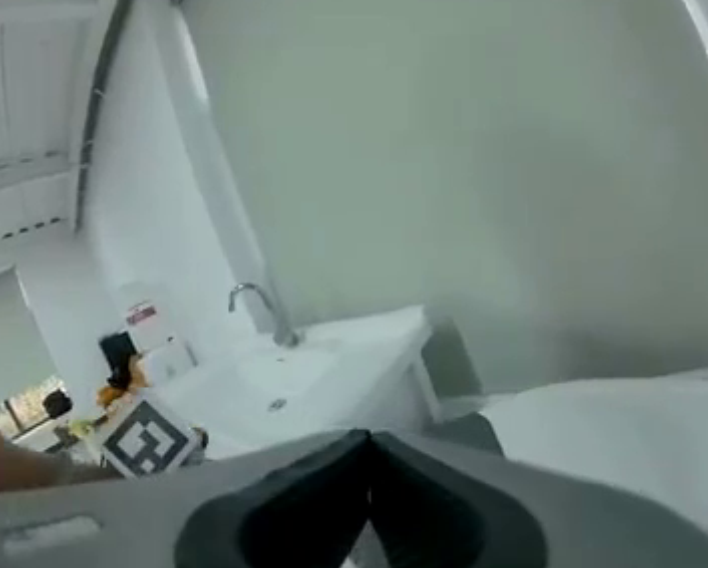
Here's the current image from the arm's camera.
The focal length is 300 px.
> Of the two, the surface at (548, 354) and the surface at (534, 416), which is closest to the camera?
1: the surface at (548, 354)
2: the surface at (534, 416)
2
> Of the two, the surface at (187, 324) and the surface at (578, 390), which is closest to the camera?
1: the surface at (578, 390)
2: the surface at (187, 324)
1
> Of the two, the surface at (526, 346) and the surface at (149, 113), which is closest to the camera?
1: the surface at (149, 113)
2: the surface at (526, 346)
2
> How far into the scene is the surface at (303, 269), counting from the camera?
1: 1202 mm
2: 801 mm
1
